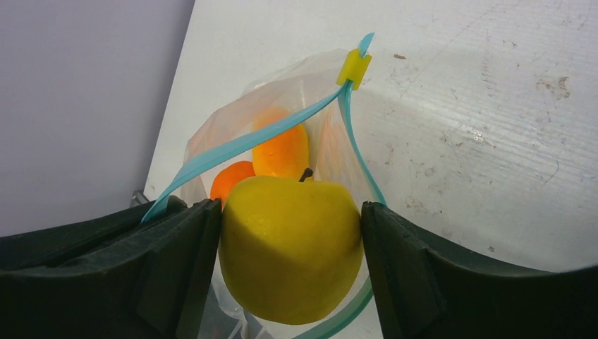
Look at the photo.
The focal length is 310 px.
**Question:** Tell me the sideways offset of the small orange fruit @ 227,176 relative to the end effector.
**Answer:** Left 74 millimetres

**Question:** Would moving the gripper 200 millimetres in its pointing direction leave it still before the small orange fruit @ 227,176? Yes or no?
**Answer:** No

